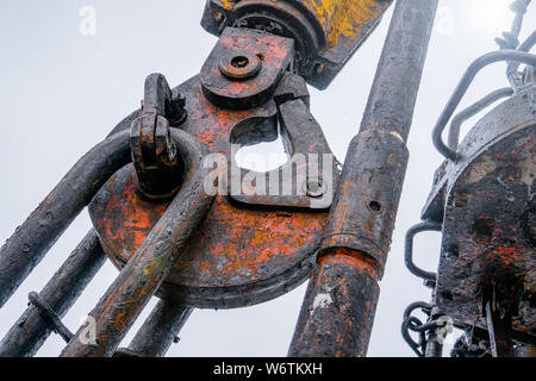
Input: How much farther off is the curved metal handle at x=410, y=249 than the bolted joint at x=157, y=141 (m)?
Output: 0.85
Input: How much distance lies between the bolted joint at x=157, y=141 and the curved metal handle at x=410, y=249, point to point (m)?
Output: 1.11
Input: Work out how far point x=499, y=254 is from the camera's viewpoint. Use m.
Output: 2.35
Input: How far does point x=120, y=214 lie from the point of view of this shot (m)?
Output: 1.93
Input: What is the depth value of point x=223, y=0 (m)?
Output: 2.48
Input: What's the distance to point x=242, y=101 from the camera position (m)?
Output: 2.09
